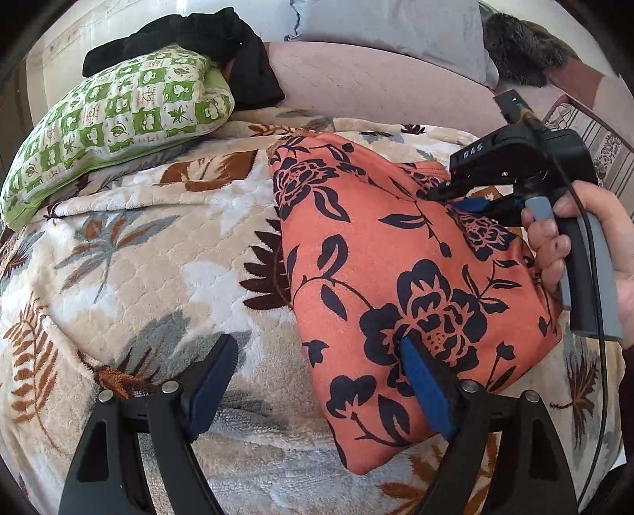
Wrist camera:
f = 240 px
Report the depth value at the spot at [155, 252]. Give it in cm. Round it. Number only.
18
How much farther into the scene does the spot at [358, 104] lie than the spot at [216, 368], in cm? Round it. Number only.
30
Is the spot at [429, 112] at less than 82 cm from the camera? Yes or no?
yes
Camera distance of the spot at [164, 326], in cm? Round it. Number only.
14
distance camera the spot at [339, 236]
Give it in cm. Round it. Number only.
13
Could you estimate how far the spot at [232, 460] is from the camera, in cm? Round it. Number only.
10
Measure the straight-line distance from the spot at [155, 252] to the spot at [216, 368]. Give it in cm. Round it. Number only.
15
